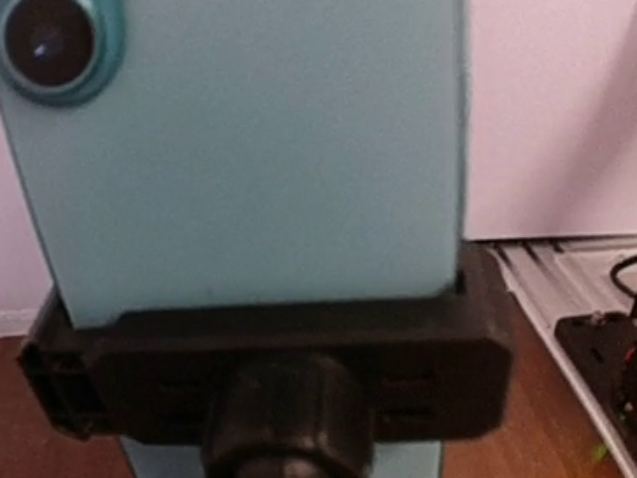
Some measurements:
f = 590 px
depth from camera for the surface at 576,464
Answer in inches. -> 12.2
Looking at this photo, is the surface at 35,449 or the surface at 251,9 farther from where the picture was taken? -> surface at 35,449
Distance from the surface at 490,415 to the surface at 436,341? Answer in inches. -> 0.7
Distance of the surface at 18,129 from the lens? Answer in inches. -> 3.1
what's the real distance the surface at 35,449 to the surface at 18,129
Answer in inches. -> 11.9
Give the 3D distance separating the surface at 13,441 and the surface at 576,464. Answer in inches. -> 13.6
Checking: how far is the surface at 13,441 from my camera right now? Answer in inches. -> 12.5
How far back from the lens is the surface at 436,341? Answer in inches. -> 3.3
